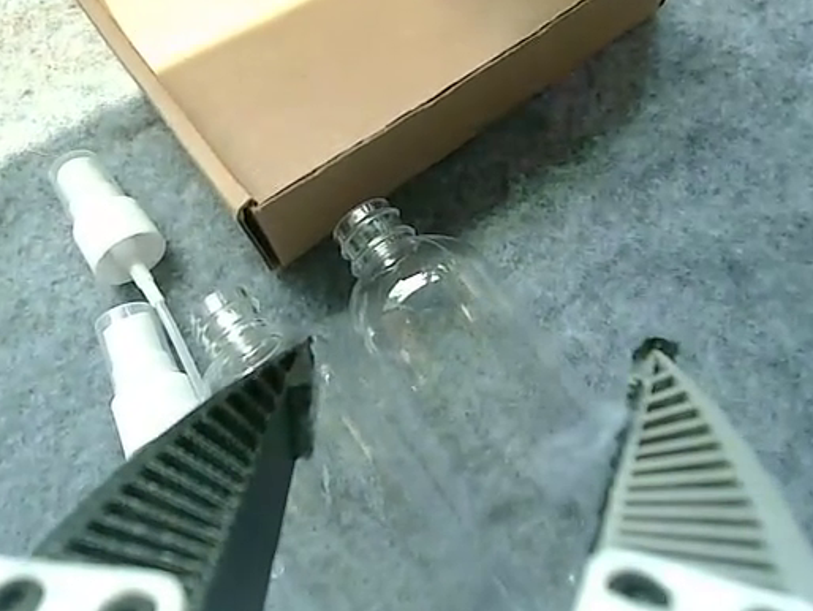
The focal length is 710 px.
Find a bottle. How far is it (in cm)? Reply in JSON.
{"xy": [505, 442], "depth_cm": 18.9}
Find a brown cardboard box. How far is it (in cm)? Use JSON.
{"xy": [315, 62], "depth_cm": 23.9}
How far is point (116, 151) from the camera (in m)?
0.239
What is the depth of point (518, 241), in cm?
20.8
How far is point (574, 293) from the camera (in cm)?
20.0
